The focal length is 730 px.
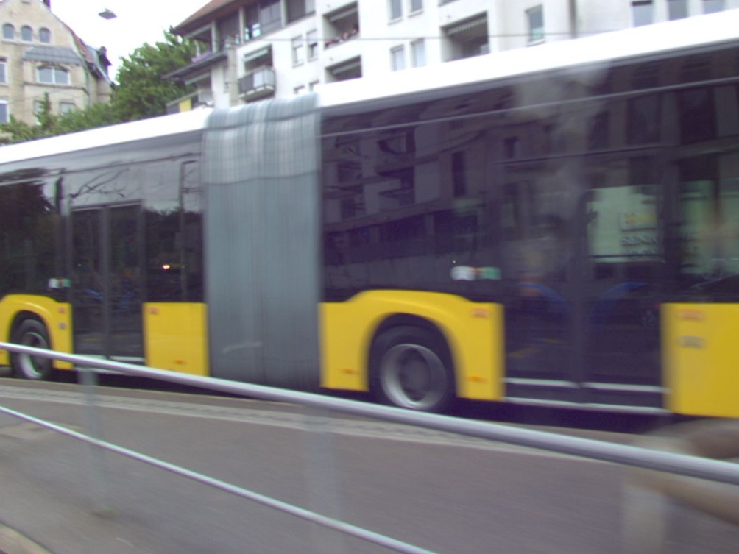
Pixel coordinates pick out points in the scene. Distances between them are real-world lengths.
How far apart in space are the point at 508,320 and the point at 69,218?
6.16 meters

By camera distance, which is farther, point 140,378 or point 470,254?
point 140,378

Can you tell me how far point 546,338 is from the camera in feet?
20.1

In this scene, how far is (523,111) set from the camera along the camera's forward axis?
610 cm

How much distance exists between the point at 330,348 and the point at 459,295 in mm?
1493

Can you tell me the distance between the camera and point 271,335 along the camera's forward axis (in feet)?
25.5

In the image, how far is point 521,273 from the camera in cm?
612

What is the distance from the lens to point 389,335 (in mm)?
6866

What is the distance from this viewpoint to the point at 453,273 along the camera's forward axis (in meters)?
6.59

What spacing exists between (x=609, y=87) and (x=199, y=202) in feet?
14.8

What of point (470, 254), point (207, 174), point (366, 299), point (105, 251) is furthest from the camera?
point (105, 251)

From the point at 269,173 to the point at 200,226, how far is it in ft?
3.52

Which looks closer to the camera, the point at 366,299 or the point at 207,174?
the point at 366,299

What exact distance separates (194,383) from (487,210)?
497 cm

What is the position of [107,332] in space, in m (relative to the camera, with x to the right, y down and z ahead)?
(-3.20, 0.66, 9.20)

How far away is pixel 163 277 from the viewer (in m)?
11.9

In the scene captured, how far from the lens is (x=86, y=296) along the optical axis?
9.90m

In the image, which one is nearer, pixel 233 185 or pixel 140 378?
pixel 233 185

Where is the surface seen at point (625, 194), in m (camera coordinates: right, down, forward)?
(2.00, -0.62, 5.64)

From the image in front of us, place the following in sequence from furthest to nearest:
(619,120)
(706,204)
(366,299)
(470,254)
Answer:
(706,204) → (366,299) → (470,254) → (619,120)

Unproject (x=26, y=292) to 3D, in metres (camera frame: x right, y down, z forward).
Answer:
(-4.55, 0.20, 10.05)

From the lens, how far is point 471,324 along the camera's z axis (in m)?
6.41

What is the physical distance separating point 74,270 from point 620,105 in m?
7.12
